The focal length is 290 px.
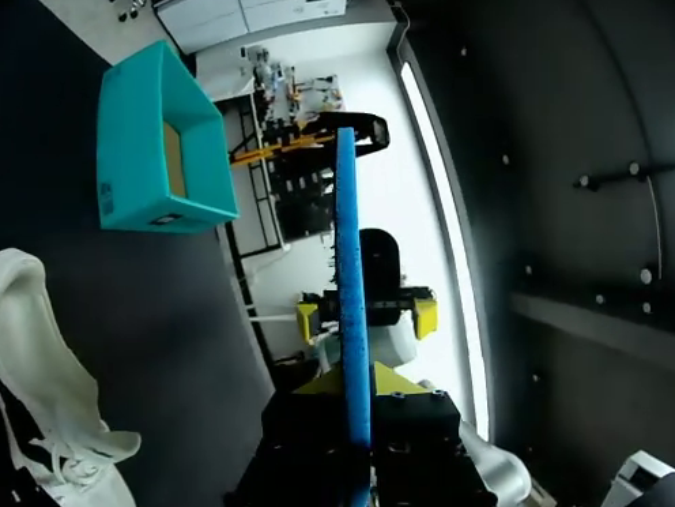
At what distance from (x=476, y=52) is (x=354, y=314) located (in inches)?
146.18

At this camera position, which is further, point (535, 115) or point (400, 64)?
point (400, 64)

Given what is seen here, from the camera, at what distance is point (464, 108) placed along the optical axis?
9.382ft

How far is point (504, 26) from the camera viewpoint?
184.5 cm

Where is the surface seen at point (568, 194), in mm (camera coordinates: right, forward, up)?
(2055, 1934, 542)

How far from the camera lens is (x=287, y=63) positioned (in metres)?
3.016

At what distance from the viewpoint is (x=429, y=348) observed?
129.20 inches

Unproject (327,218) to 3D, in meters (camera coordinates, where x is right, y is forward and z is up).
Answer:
(-0.100, 2.768, 0.334)

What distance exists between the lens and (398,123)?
320.5 cm

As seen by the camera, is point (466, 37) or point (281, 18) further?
point (466, 37)

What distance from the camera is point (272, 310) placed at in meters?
3.122

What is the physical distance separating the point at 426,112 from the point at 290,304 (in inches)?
103.52

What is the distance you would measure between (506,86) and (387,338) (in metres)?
3.112

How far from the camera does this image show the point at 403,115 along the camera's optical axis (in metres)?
3.210

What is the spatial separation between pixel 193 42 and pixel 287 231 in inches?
94.22

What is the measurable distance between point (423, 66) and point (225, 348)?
3.566m

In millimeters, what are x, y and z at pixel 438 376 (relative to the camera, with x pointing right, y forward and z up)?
(1280, 3302, -1595)

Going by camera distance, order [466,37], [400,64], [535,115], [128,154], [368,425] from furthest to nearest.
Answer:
[400,64], [466,37], [535,115], [128,154], [368,425]

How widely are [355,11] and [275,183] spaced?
7.549 ft

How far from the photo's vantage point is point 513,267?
2967mm

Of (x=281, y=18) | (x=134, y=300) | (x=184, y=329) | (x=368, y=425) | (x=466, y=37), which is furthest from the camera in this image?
(x=466, y=37)

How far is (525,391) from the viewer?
3.036 meters

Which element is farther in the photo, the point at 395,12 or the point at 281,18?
the point at 395,12
